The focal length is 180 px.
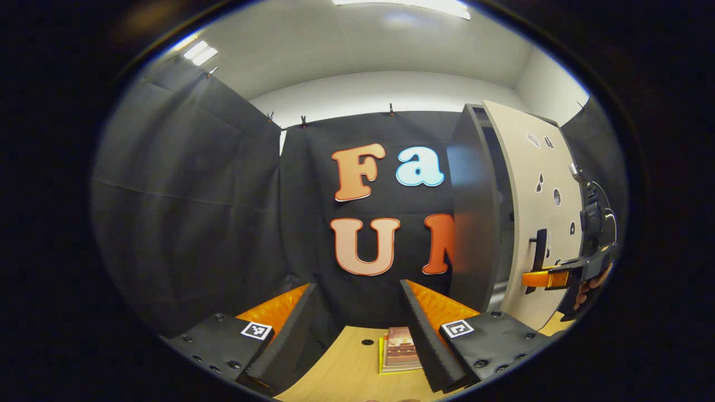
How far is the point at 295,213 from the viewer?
0.857 m

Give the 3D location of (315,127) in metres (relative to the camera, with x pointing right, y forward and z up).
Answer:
(-0.258, 0.986, 0.522)

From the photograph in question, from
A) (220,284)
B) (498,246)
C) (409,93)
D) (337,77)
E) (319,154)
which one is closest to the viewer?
(498,246)

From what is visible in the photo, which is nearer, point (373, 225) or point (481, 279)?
point (481, 279)

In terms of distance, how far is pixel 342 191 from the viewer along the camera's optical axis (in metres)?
0.850

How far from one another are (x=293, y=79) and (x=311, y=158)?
207.7 cm

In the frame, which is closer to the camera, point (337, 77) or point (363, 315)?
point (363, 315)

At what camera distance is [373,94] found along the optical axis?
1606 mm

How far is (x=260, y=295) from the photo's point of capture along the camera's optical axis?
0.611 m

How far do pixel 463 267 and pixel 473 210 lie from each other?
0.225 meters

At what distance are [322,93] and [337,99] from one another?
0.287 meters

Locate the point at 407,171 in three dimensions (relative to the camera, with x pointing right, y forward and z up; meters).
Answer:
(0.235, 0.799, 0.166)

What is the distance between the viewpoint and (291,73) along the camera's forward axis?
171.6 centimetres

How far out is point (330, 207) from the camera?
0.854 metres

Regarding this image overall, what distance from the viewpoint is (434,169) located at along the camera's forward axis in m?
0.767

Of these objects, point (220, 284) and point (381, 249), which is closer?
point (220, 284)

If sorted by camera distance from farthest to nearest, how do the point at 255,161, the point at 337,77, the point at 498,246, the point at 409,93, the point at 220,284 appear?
1. the point at 337,77
2. the point at 409,93
3. the point at 255,161
4. the point at 220,284
5. the point at 498,246

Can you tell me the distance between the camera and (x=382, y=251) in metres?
0.747

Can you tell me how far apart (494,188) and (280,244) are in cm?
90.0

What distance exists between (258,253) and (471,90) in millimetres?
2471

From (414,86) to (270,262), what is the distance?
7.081ft

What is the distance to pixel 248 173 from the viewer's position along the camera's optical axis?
0.689 m

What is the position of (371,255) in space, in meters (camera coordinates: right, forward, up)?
(0.062, 0.764, -0.269)
